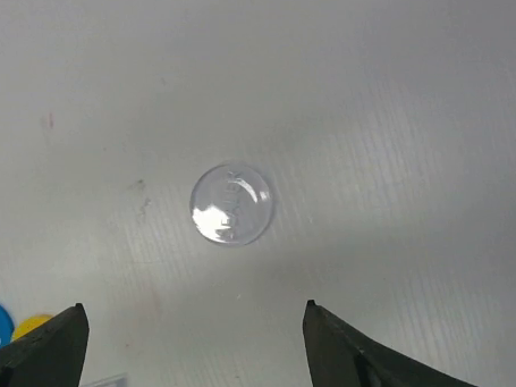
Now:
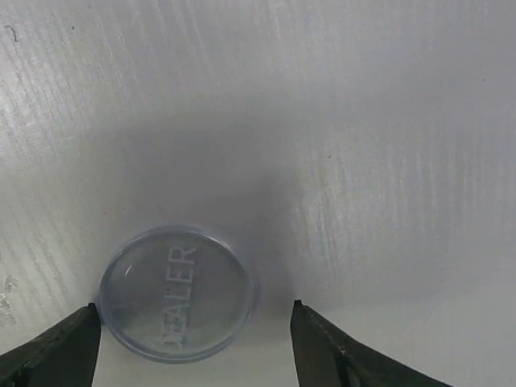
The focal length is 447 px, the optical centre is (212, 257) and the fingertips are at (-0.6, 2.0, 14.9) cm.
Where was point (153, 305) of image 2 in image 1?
[217, 206]
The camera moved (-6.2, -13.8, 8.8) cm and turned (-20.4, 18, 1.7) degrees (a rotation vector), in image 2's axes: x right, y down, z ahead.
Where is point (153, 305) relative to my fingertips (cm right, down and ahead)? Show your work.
Same point in image 1: (217, 206)
Lens distortion: small
With the camera's turn undone = (217, 206) rotated by (20.4, -18, -1.7) degrees = (58, 23)
Parallax in y = 23 − 305 = -282 px
Pixels from centre = 23 − 257 = -234 px
Depth = (focal length × move down − pixels from centre × move ahead) ÷ parallax = (447 × (-13.8) − (-234) × 8.8) ÷ (-282) = (-6168.6 − (-2059.2)) ÷ (-282) = -4109.4 ÷ (-282) = 14.6 cm
Right of the camera = (x − centre x) × depth ÷ focal length = (153 − 212) × 14.6 ÷ 447 = -1.9 cm
Down from the camera = (y − centre y) × depth ÷ focal length = (305 − 257) × 14.6 ÷ 447 = 1.6 cm
From the fingertips = (right, down, depth) − fingertips = (-1.9, 1.6, 14.6) − (-0.6, 2.0, 14.9) = (-1.3, -0.4, -0.3) cm
If I closed now, would that point be between the fingertips? yes
